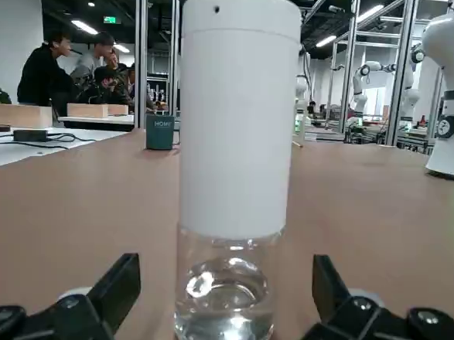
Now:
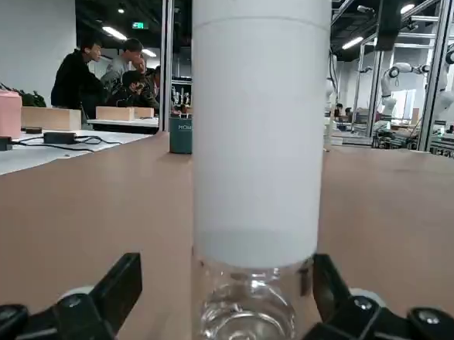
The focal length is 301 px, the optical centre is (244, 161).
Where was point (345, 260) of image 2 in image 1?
[312, 242]
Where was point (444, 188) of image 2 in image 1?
[405, 179]
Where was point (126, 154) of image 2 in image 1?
[102, 151]
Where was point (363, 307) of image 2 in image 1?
on the gripper
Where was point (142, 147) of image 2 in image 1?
[118, 144]
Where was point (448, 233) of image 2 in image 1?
[405, 217]
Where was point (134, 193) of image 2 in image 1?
[113, 188]
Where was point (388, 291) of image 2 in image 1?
[348, 266]
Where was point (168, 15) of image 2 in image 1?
[142, 10]
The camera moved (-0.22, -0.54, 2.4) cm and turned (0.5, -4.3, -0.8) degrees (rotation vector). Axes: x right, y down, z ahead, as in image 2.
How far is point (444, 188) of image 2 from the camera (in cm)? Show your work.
Match in image 1: (405, 179)
Lens distortion: small
Without the rotation = (405, 179) rotated by (-0.5, 4.3, 0.8) degrees = (435, 185)
Disparity in x = 435 - 444 = -9 px, too small to triangulate
Estimated depth ≈ 62.1 cm
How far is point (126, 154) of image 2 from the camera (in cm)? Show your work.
Match in image 1: (102, 151)
Lens distortion: small
Without the rotation = (102, 151) rotated by (-0.5, 4.3, 0.8) degrees = (129, 152)
Disparity in x = 129 - 126 = 3 px, too small to triangulate
Estimated depth ≈ 77.5 cm
